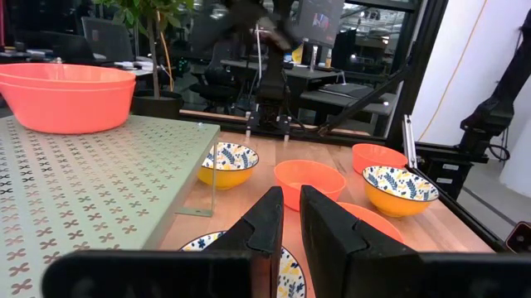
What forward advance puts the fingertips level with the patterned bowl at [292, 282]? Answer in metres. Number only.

0.084

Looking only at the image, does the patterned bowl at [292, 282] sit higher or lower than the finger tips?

lower

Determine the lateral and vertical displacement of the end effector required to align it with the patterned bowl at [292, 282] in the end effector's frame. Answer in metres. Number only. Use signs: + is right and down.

0.011, 0.133

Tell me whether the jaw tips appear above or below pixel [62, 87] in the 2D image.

below

